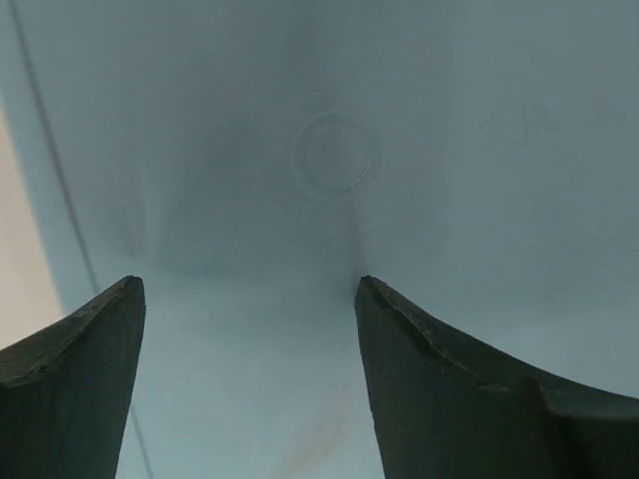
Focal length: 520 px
Please tell me whether the point at x=603, y=462 or the point at x=131, y=36 is farther from the camera.
Options: the point at x=603, y=462 | the point at x=131, y=36
Answer:
the point at x=131, y=36
So is the point at x=405, y=197 further from the camera than 0.4 meters, would you say?
Options: No | Yes
Answer:
No
is the point at x=290, y=318 further away than 0.075 meters from cam
Options: No | Yes
Answer:
Yes
Does the point at x=428, y=345 lie farther from the camera than the point at x=258, y=439?
Options: No | Yes
Answer:
No
Does the point at x=281, y=119 lie beyond 0.2 meters of the camera?
Options: Yes | No
Answer:
No
Tell me how far it is between the point at x=405, y=197 and the point at x=131, y=36.
Options: 0.051 meters | 0.093 meters
Answer:
0.093 meters
Work out how far the point at x=428, y=345 is from the point at x=281, y=119.
Options: 0.179 meters | 0.847 meters | 0.082 meters | 0.389 meters
Answer:
0.082 meters
